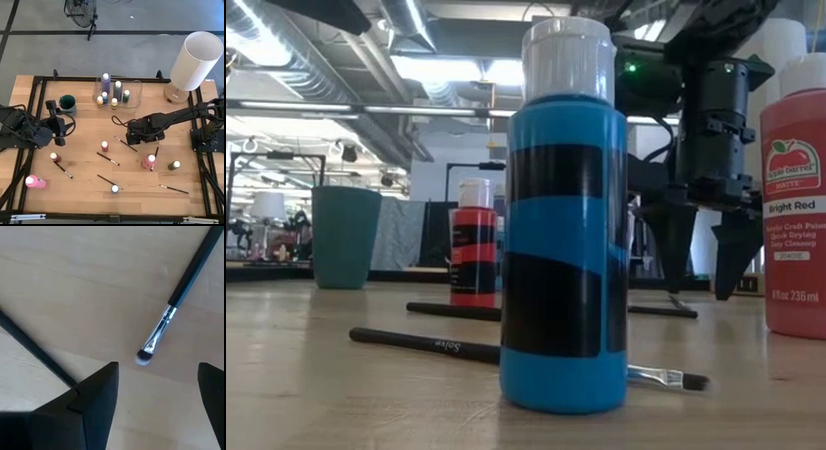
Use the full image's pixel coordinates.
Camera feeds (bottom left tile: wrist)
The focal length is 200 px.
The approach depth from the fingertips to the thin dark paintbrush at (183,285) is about 0.9 centimetres.
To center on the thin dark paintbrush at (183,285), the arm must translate right.
